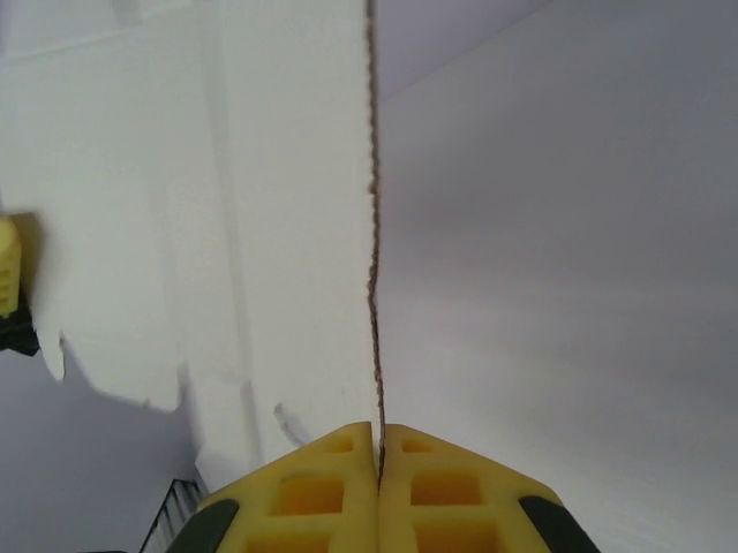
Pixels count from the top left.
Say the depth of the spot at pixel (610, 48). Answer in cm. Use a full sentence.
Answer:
From where the picture was taken, the spot at pixel (610, 48) is about 39.5 cm away.
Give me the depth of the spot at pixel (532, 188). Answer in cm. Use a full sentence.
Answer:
The distance from the camera to the spot at pixel (532, 188) is 39.3 cm.
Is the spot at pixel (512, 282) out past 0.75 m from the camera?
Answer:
nope
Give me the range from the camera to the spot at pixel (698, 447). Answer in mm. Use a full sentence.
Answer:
Measured from the camera, the spot at pixel (698, 447) is 215 mm away.
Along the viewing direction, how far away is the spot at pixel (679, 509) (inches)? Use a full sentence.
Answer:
The spot at pixel (679, 509) appears at a camera distance of 8.3 in.
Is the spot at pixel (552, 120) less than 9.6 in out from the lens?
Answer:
nope
